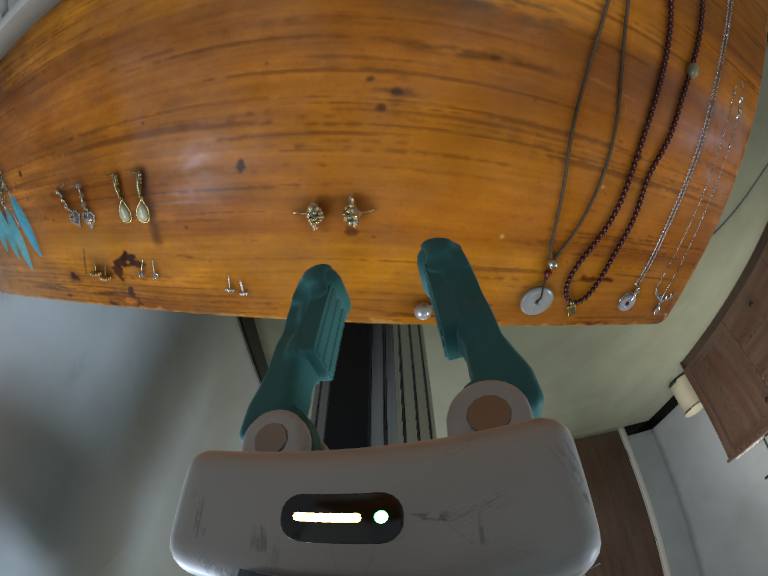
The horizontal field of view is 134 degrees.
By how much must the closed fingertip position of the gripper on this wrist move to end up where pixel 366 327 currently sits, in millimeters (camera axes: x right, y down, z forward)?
(-35, 84, 541)

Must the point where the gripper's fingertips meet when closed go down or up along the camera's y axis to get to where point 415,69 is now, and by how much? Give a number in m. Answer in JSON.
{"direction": "up", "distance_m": 0.102}

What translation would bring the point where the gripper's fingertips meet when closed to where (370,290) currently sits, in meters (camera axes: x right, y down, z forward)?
(-0.008, 0.006, 0.095)

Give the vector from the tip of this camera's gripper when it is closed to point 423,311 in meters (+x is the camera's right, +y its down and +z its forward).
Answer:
(0.027, 0.020, 0.094)

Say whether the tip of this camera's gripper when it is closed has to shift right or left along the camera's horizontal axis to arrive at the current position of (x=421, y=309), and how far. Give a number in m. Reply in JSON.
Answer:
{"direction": "right", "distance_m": 0.026}

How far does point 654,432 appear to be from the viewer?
1.98 m

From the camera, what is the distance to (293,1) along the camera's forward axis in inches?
4.30

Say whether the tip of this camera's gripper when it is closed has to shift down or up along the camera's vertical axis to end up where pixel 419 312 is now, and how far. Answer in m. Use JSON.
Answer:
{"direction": "down", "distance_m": 0.020}

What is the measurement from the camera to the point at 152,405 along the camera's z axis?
1.941 feet

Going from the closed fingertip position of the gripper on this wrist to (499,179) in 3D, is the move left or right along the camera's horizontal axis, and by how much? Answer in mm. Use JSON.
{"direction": "right", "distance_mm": 66}

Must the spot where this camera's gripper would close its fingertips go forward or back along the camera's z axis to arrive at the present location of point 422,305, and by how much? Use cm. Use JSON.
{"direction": "forward", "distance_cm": 9.5}

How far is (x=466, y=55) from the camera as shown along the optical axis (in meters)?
0.13

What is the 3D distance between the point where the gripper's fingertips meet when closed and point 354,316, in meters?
0.11

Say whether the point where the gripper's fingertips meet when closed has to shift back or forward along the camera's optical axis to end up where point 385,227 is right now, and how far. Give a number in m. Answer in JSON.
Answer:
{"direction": "forward", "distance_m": 0.066}

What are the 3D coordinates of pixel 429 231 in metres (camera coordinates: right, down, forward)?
(0.027, -0.033, 0.191)

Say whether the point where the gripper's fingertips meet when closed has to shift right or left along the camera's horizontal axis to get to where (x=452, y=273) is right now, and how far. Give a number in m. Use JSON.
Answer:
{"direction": "right", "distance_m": 0.022}

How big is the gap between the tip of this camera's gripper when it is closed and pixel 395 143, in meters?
0.08
